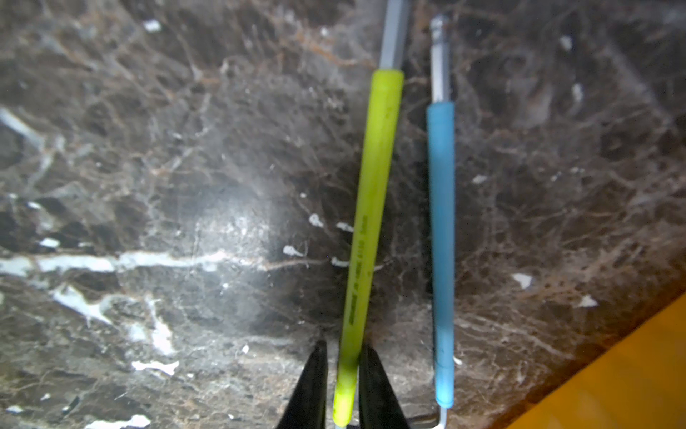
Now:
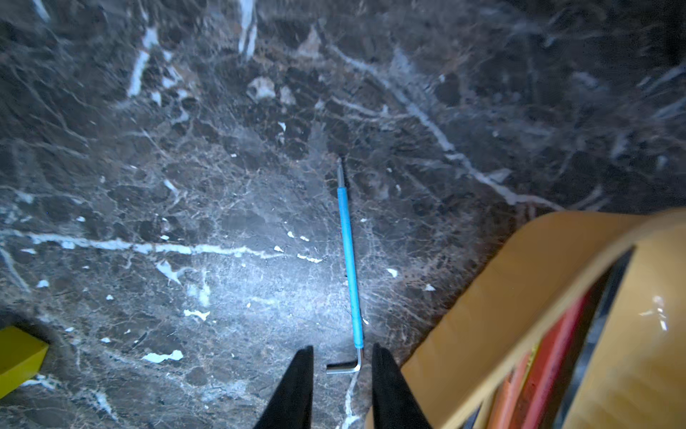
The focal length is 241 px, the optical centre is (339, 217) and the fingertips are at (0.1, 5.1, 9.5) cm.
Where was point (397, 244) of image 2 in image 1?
[545, 227]
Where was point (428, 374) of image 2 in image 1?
out of view
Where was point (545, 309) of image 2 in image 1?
out of view
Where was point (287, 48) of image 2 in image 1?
out of view
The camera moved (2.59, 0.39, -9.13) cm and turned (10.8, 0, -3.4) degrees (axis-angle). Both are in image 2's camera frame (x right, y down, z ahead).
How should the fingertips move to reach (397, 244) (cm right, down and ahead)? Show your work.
In image 1: (545, 227)
Lens distortion: small
Without the rotation = (545, 227) rotated by (-10.8, 0, 3.4) degrees = (549, 286)
Disparity in x = 549 − 397 = 152 px
Pixels from centre = 549 − 339 = 210 px
Depth = (focal length × move right − pixels from centre × move ahead) ÷ disparity = (241 × 2.59 − 210 × (-9.13)) ÷ 152 = (624.19 − (-1917.3)) ÷ 152 = 2541.49 ÷ 152 = 16.7 cm
Right of the camera ≈ 4.0 cm
Down from the camera ≈ 1.7 cm
Offset = (right, down, depth) − fingertips = (4.0, 1.7, 16.7) − (0.1, 5.1, 9.5) = (3.9, -3.4, 7.2) cm
Between the fingers? no
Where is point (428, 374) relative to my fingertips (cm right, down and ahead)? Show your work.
In image 1: out of view, so can't triangulate
Depth by eye ≈ 15.0 cm
Right of the camera ≈ 5.6 cm
Down from the camera ≈ 9.1 cm
Offset = (right, down, depth) − fingertips = (5.6, 9.1, 15.0) − (0.1, 5.1, 9.5) = (5.5, 4.0, 5.5) cm
Between the fingers? no
